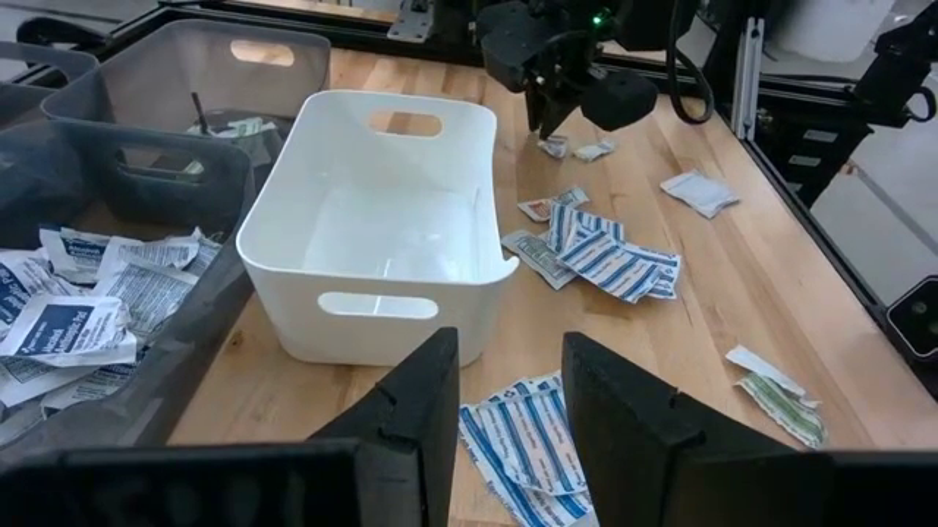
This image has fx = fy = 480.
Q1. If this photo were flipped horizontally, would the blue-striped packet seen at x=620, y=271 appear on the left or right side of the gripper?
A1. left

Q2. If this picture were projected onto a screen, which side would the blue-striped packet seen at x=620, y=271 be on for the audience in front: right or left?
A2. right

